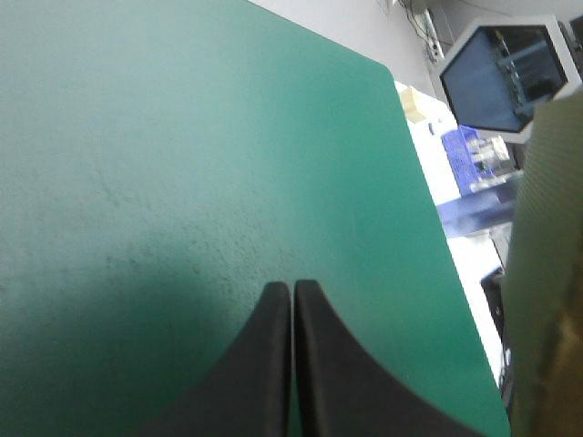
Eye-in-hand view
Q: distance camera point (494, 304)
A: 105.8 centimeters.
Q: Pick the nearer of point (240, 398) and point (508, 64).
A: Point (240, 398).
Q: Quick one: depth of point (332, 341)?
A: 8.5 centimeters.
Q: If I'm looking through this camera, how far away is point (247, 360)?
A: 7.9 centimeters.
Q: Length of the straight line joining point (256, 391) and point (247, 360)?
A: 1.0 centimeters.
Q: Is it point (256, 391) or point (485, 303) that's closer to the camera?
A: Point (256, 391).
